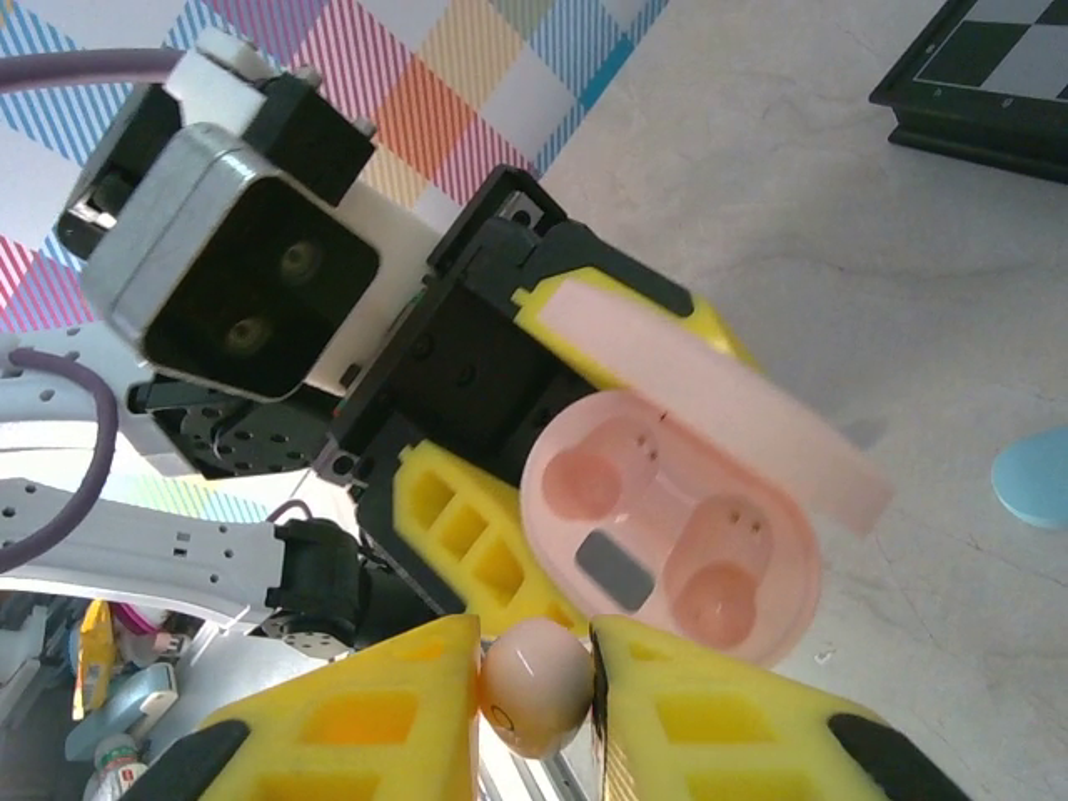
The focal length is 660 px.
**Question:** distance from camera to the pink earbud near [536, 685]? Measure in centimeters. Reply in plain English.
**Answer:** The pink earbud near [536, 685] appears at a camera distance of 8.0 cm.

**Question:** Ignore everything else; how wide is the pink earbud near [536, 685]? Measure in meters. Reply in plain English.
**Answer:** The true width of the pink earbud near [536, 685] is 0.015 m.

